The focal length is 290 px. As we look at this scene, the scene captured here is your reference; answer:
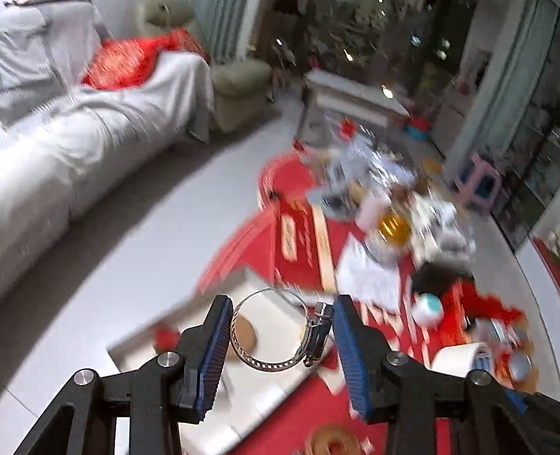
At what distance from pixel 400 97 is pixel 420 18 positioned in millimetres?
1205

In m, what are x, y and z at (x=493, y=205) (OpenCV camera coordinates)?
(1.911, -0.201, 2.104)

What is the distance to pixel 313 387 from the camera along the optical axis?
0.403 metres

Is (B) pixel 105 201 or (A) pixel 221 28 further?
(A) pixel 221 28

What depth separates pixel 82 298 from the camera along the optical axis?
2.685 ft

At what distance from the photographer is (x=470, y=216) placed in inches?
82.13

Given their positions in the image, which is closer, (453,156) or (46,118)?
(46,118)

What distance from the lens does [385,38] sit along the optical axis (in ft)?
10.271

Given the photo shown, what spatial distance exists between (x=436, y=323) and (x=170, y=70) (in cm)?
147.0

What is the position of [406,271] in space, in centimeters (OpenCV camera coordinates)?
(31.0, 10.7, 66.6)

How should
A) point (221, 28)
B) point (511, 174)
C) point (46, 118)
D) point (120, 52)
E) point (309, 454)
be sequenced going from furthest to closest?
1. point (221, 28)
2. point (511, 174)
3. point (120, 52)
4. point (46, 118)
5. point (309, 454)

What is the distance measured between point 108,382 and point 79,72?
1.626 m

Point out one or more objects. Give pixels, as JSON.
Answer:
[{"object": "tan ring-shaped disc", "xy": [333, 451]}]

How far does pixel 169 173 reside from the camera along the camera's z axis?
148.7cm

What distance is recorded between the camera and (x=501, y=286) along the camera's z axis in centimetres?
145.9

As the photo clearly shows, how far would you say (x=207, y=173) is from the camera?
1591 mm

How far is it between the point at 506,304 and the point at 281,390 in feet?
5.486

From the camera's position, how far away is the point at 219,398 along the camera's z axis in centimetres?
35.4
